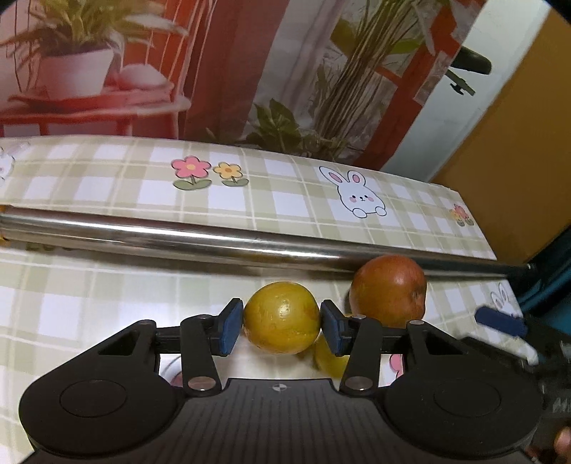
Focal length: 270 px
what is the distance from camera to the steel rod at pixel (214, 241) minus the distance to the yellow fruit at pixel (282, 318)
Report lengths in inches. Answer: 1.6 in
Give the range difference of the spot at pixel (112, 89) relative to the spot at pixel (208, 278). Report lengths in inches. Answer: 4.9 in
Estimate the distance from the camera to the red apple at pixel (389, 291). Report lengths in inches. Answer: 6.3 in
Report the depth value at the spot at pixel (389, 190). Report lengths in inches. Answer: 13.1 in
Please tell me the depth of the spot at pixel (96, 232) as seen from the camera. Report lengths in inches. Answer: 5.6 in
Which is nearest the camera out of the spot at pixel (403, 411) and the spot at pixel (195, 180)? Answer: The spot at pixel (403, 411)
